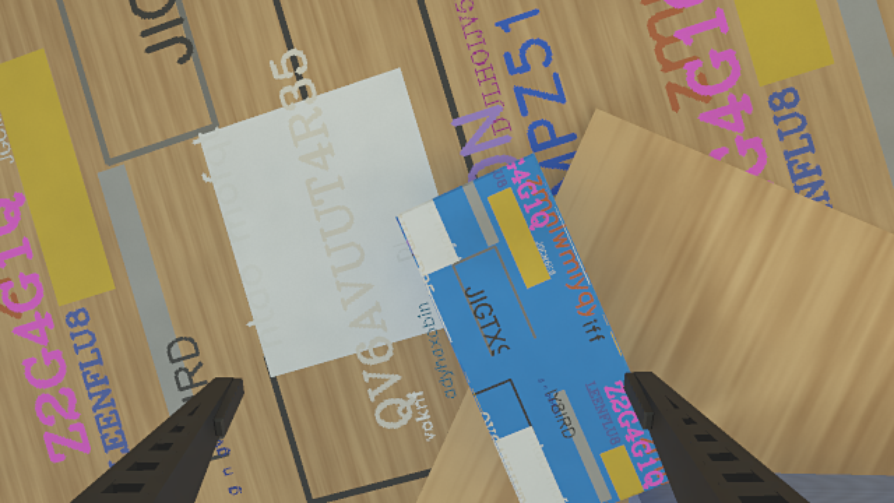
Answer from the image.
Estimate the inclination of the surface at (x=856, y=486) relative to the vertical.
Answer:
Roughly 0 degrees.
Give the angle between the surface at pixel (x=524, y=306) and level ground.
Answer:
Roughly 0 degrees.
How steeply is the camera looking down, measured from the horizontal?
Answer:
Roughly 83 degrees.
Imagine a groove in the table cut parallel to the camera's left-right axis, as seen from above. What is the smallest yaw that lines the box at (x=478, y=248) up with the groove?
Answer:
Roughly 66 degrees.
